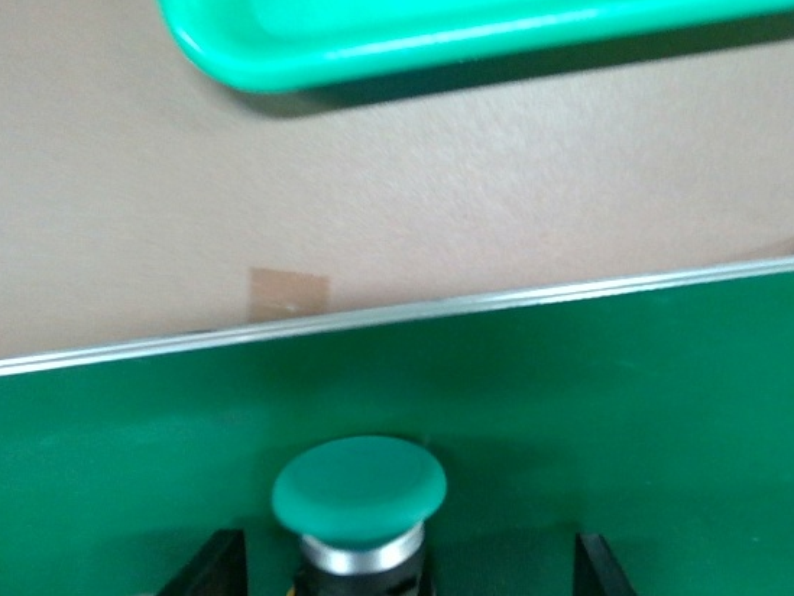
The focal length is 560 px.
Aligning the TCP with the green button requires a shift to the left.
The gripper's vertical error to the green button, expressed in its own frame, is 2.9 centimetres up.
